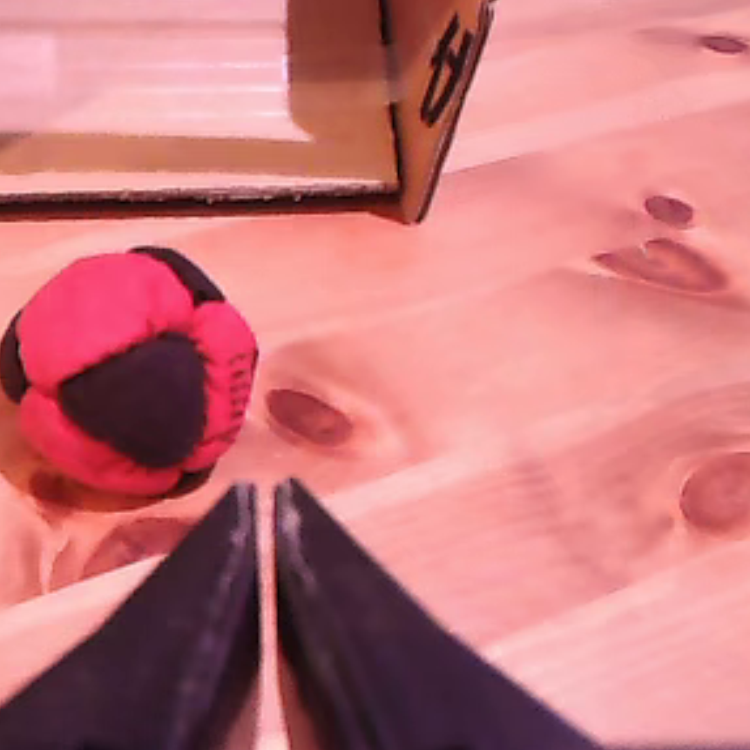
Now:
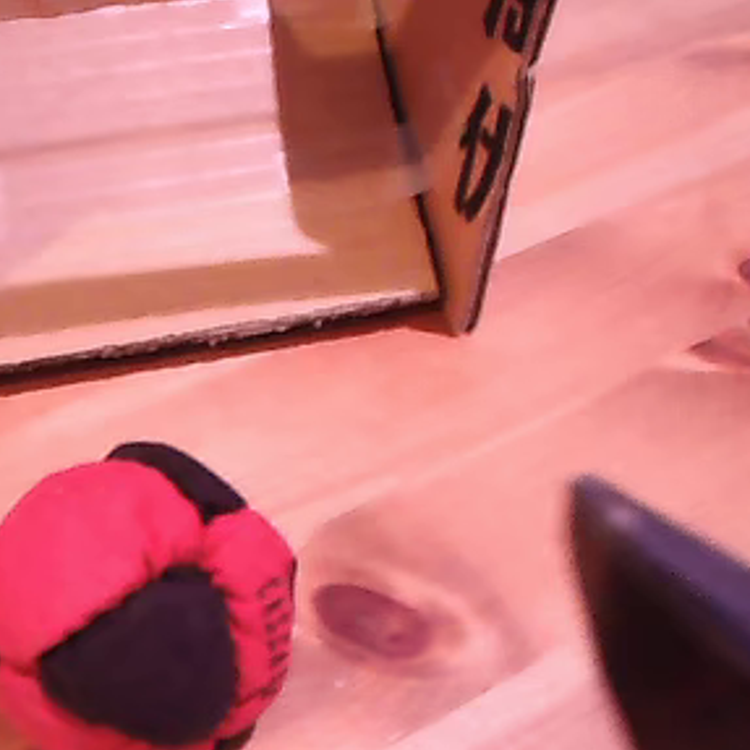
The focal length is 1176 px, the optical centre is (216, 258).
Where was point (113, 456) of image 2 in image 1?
[132, 251]
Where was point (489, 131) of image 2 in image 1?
[454, 52]
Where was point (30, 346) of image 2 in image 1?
[63, 181]
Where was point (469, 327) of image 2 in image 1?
[418, 218]
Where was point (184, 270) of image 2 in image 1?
[194, 138]
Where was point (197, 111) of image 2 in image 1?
[220, 11]
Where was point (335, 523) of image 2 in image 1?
[290, 347]
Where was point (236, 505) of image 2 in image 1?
[219, 298]
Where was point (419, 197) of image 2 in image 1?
[392, 106]
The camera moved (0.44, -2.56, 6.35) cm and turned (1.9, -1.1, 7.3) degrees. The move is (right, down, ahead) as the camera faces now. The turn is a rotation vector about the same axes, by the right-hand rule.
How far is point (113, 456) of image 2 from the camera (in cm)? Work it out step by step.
Match in image 1: (132, 251)
Lens distortion: small
Corrected for the turn = (132, 251) rotated by (-1.9, 1.1, -7.3) degrees = (157, 299)
Parallax in y = 299 − 456 = -157 px
Pixels from centre = 299 − 258 = 41 px
Depth = (focal length × move down − pixels from centre × move ahead) ÷ parallax = (1176 × (-2.56) − 41 × 6.35) ÷ (-157) = (-3010.56 − 260.35) ÷ (-157) = -3270.91 ÷ (-157) = 20.8 cm
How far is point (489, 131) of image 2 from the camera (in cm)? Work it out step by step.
Match in image 1: (454, 52)
Lens distortion: small
Corrected for the turn = (454, 52) rotated by (-1.9, 1.1, -7.3) degrees = (450, 61)
Parallax in y = 61 − 131 = -70 px
Pixels from centre = 61 − 258 = -197 px
Depth = (focal length × move down − pixels from centre × move ahead) ÷ parallax = (1176 × (-2.56) − (-197) × 6.35) ÷ (-70) = (-3010.56 − (-1250.95)) ÷ (-70) = -1759.61 ÷ (-70) = 25.1 cm
